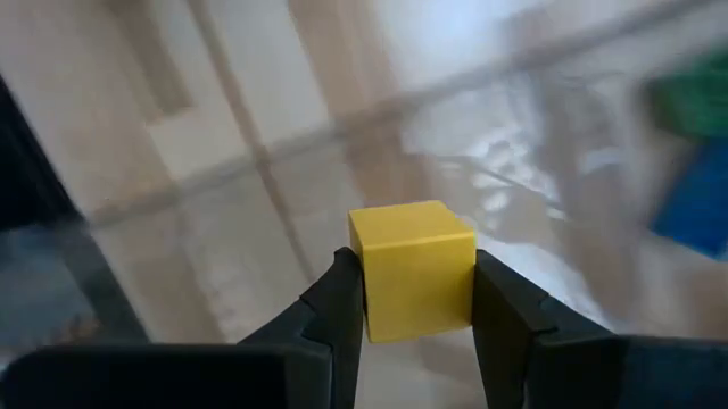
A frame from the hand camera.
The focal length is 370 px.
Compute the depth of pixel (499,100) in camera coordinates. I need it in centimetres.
17.6 centimetres
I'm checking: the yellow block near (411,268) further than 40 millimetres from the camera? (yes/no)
yes
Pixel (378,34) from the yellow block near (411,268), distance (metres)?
0.123 metres
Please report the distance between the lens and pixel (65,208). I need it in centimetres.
18.5 centimetres
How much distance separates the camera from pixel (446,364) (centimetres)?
21.0 centimetres
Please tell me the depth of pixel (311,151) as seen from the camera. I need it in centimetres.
18.1 centimetres
